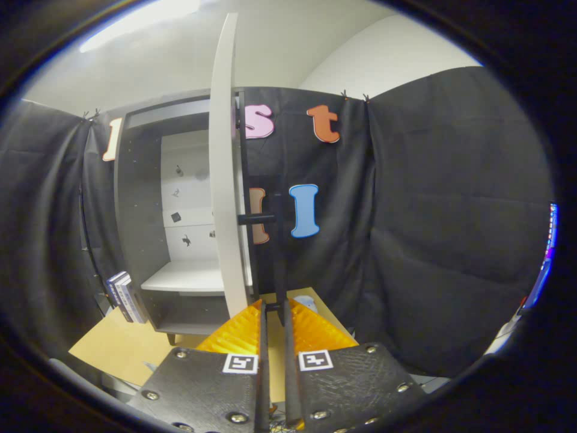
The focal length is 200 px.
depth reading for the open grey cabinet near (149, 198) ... 591mm.
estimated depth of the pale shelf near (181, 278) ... 532mm.
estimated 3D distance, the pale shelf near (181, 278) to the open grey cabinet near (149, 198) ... 354mm.
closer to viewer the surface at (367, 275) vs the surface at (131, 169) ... The surface at (131, 169).
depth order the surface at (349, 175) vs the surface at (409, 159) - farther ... The surface at (349, 175).
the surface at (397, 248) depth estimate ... 989mm.
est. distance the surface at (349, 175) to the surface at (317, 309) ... 859mm.
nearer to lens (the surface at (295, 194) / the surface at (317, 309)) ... The surface at (317, 309).
